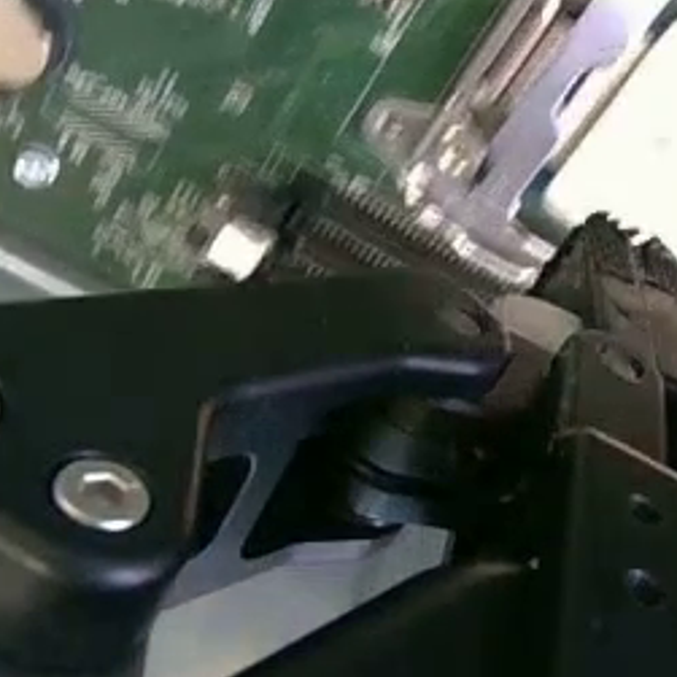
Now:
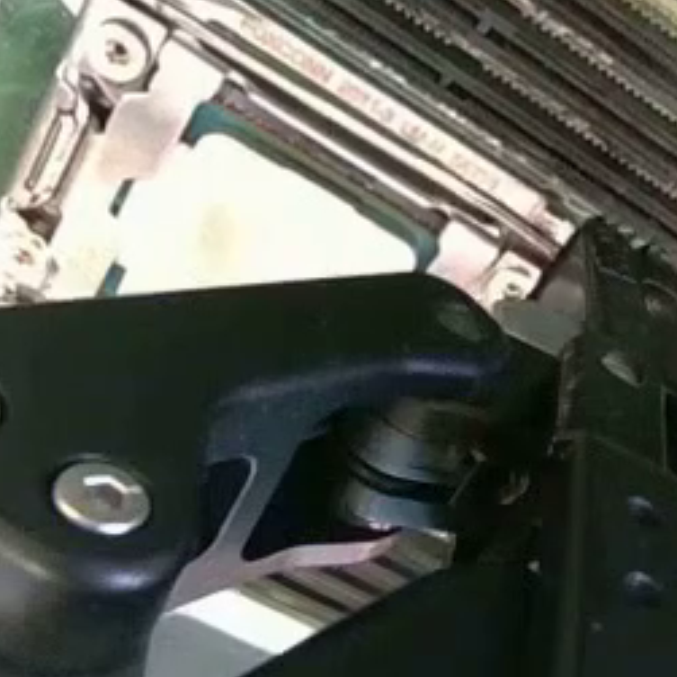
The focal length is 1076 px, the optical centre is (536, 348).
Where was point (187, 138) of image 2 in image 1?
[656, 26]
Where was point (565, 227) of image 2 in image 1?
out of view
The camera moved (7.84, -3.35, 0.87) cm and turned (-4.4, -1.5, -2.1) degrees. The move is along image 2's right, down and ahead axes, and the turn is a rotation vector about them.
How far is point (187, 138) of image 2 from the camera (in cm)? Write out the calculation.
Same point in image 1: (656, 26)
Lens distortion: small
Corrected for the turn = (656, 26) rotated by (4.4, 1.5, 2.1) degrees = (702, -62)
Shift in x = 702 - 187 = 515 px
Pixels from centre = 702 - 536 = 166 px
Depth = (focal length · move right - pixels from centre · move ahead) / shift = (1076 · 7.84 - 166 · 0.87) / 515 = (8435.84 - 144.42) / 515 = 8291.42 / 515 = 16.1 cm
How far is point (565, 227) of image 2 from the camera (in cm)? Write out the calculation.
Same point in image 1: out of view, so can't triangulate
Depth by eye ≈ 17.1 cm
